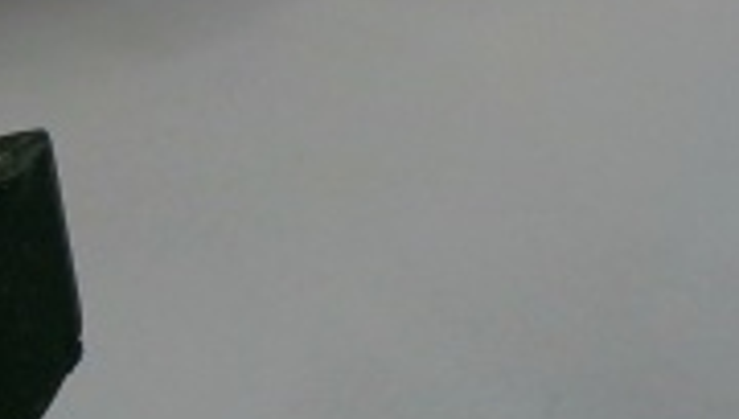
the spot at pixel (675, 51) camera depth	253mm.
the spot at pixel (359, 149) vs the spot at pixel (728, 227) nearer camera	The spot at pixel (728, 227).
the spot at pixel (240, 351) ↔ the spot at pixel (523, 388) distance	59mm.
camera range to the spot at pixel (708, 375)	163mm.
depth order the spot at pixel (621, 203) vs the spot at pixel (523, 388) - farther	The spot at pixel (621, 203).
